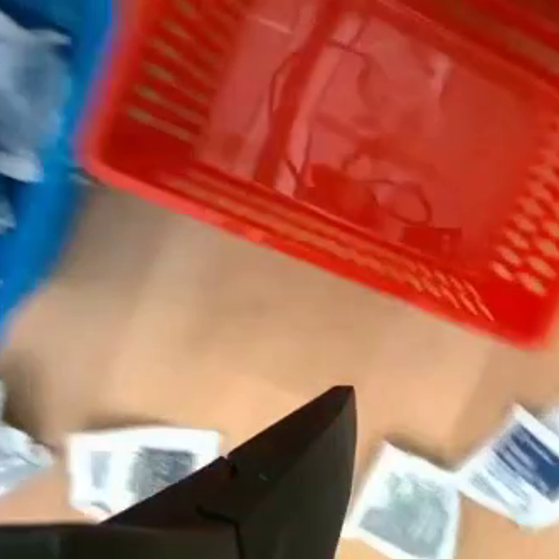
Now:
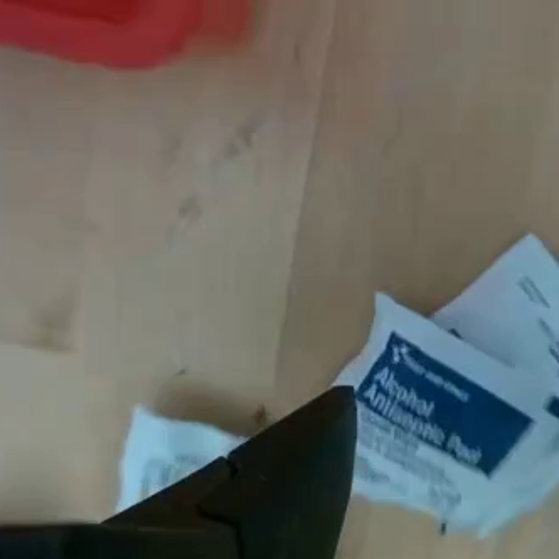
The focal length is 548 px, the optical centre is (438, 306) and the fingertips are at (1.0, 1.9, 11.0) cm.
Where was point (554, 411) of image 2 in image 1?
out of view
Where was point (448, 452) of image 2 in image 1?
[535, 486]
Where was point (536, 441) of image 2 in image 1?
out of view
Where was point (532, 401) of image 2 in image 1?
out of view
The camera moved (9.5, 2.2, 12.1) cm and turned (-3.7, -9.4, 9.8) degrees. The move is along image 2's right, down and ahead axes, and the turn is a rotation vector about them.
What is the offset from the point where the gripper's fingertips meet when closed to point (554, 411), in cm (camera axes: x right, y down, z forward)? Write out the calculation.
In image 1: out of view, so can't triangulate
Depth by eye ≈ 11.5 cm
Right of the camera = (x - centre x) × depth / focal length = (554 - 438) × 11.5 / 548 = 2.4 cm
Down from the camera = (y - centre y) × depth / focal length = (411 - 306) × 11.5 / 548 = 2.2 cm
Offset = (right, down, depth) - fingertips = (2.4, 2.2, 11.5) - (1.0, 1.9, 11.0) = (1.4, 0.3, 0.5) cm
Would closing now pinch that exact spot? yes
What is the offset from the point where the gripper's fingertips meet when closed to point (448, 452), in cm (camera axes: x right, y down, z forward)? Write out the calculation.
In image 1: (535, 486)
Lens distortion: small
Without the rotation = (535, 486) rotated by (3.7, 9.4, -9.8) degrees = (656, 428)
Disparity in x = 656 - 448 = 208 px
Pixels from centre = 656 - 438 = 218 px
Depth = (focal length × move right - pixels from centre × move ahead) / disparity = (548 × 9.5 - 218 × 12.1) / 208 = (5206 - 2637.8) / 208 = 2568.2 / 208 = 12.3 cm
Right of the camera = (x - centre x) × depth / focal length = (448 - 438) × 12.3 / 548 = 0.2 cm
Down from the camera = (y - centre y) × depth / focal length = (452 - 306) × 12.3 / 548 = 3.3 cm
Offset = (right, down, depth) - fingertips = (0.2, 3.3, 12.3) - (1.0, 1.9, 11.0) = (-0.8, 1.4, 1.3) cm
Would closing now pinch that exact spot? maybe
